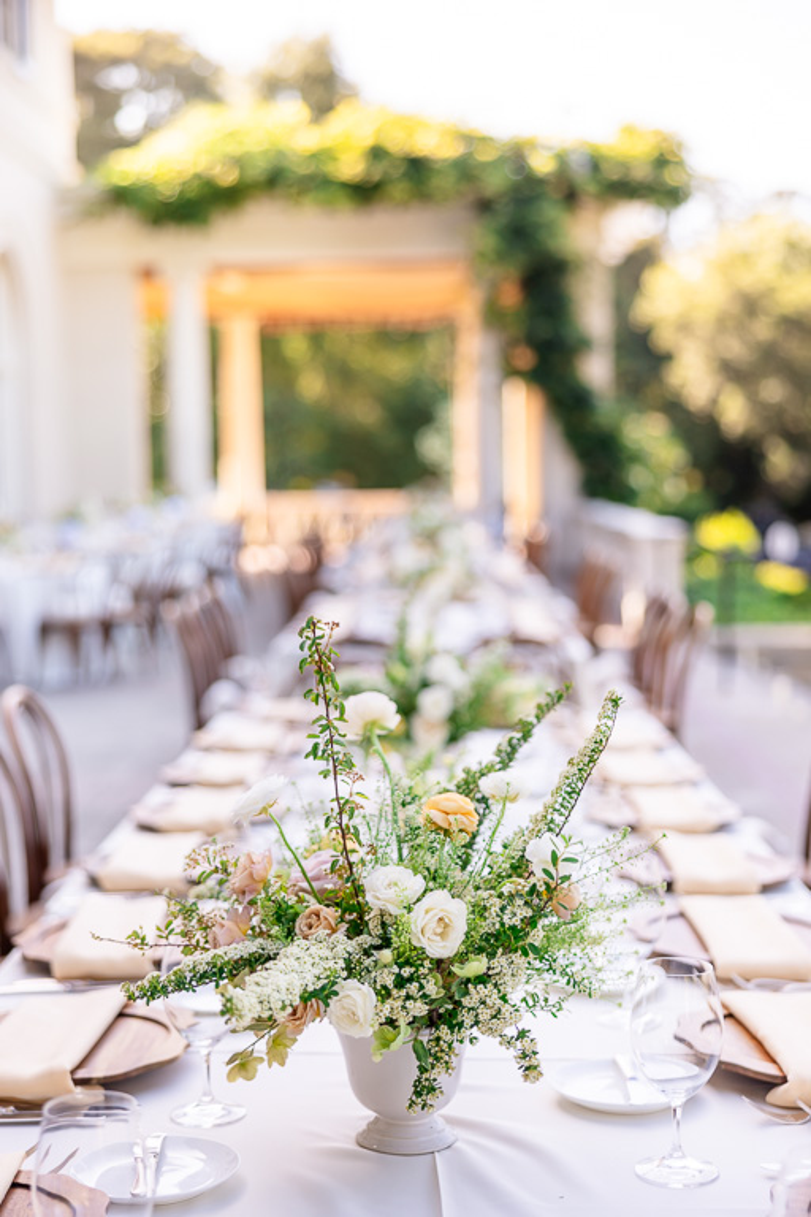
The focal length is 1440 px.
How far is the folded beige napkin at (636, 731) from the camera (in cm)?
389.3
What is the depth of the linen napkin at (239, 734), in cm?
400.8
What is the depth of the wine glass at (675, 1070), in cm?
160.6
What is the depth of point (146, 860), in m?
2.72
